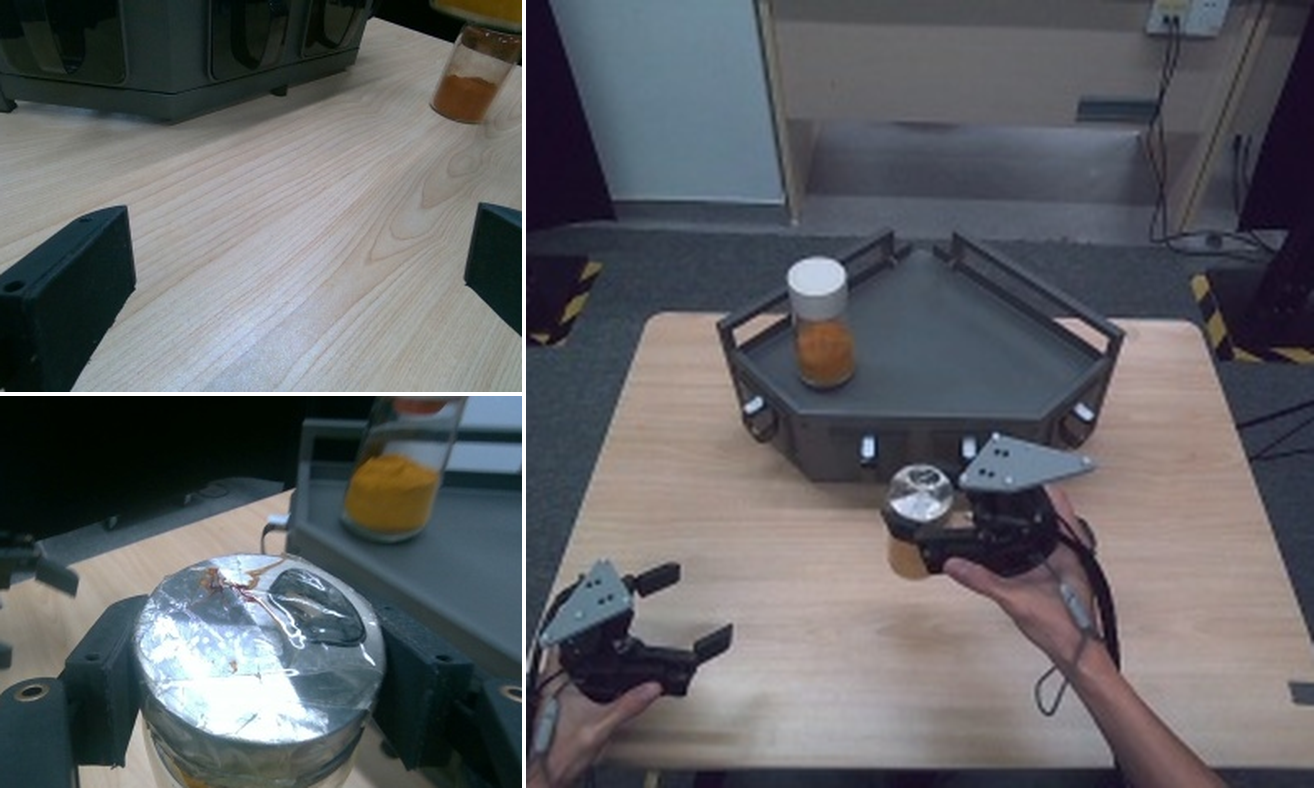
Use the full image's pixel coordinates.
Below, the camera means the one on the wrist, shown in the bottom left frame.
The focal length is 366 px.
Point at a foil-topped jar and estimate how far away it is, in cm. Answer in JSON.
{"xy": [256, 648], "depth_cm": 7.5}
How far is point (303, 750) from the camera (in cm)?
6.6
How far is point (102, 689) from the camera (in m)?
0.069
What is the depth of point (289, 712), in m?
0.067
